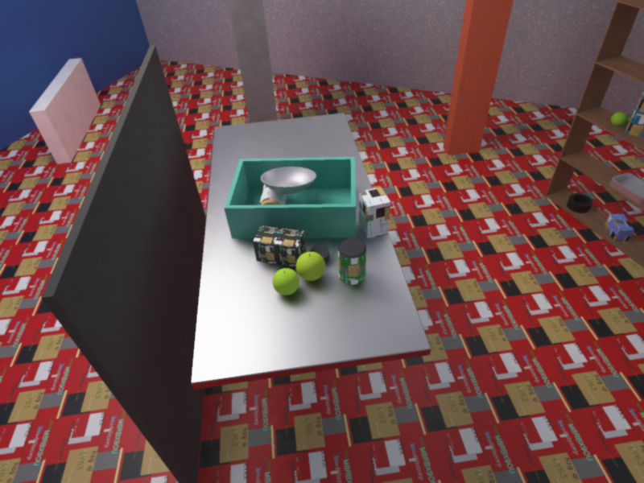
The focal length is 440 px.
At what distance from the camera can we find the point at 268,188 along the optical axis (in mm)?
1410

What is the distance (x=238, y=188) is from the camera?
1.402 m

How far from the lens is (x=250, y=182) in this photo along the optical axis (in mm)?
1519

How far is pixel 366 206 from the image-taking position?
1266 mm

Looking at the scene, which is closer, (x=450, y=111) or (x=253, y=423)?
(x=253, y=423)

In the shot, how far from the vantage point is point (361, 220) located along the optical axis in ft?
4.460

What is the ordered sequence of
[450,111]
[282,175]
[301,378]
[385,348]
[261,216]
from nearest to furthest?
[385,348], [261,216], [282,175], [301,378], [450,111]

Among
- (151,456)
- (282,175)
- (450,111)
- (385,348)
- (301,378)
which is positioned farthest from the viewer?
(450,111)

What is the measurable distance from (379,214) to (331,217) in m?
0.140

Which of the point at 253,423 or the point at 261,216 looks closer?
the point at 261,216

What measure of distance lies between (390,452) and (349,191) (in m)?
0.902

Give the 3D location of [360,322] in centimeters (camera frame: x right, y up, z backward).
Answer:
(9.6, -20.3, -111.1)

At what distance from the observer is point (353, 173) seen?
4.525 ft

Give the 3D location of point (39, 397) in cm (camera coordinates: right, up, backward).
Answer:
(-110.5, -61.0, -173.8)

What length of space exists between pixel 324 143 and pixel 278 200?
18.62 inches

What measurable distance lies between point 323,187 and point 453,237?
1038 millimetres

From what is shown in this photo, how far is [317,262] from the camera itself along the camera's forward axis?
117.9 centimetres

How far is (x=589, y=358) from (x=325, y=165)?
1293mm

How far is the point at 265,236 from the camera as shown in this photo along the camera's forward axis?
125.0 centimetres

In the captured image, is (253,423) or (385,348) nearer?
(385,348)

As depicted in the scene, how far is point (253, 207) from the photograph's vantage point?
1.279m

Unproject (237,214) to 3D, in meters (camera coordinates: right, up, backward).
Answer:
(-0.248, 0.079, -1.297)

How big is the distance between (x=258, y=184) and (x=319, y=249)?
393 mm
